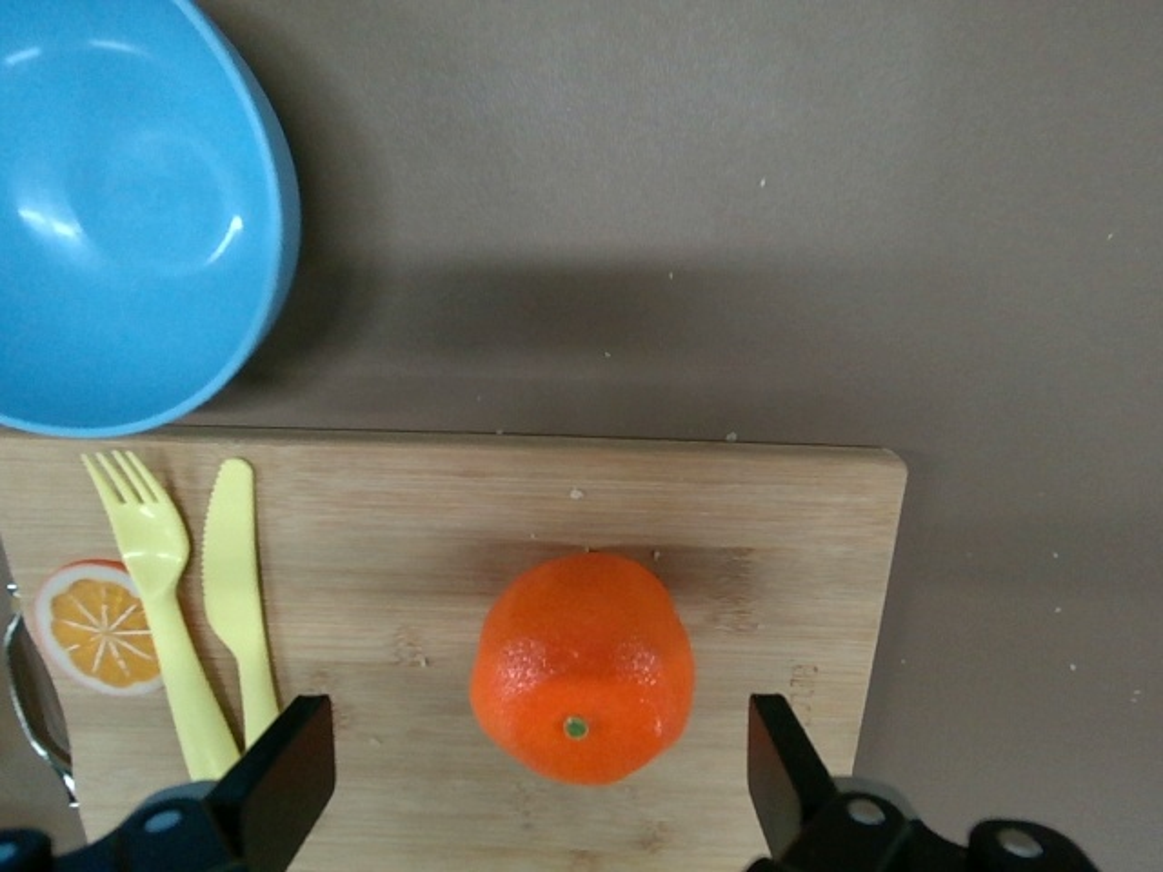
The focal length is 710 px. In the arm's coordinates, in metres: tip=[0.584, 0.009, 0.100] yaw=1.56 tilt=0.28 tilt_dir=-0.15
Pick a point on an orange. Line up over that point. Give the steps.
Orange: pixel (584, 673)
Spot straight below the gripper: (567, 524)
Error right in the picture ≈ 0.008 m
Error up in the picture ≈ -0.017 m
Picture right, in the arm's axes = (cos(yaw), sin(yaw)) = (cos(1.56), sin(1.56)) = (0.011, 1.000)
Picture up, in the arm's axes = (-sin(yaw), cos(yaw)) = (-1.000, 0.011)
Move = error right × picture right + error up × picture up = 0.008 × (0.011, 1.000) + (-0.017) × (-1.000, 0.011) = (0.017, 0.008) m
Goal = tip + move = (0.584, 0.009) + (0.017, 0.008) = (0.601, 0.017) m
Distance to move = √(0.017² + 0.008²) = 0.019 m
Already lined up (within 0.02 m)? 0.019 < 0.02, so yes
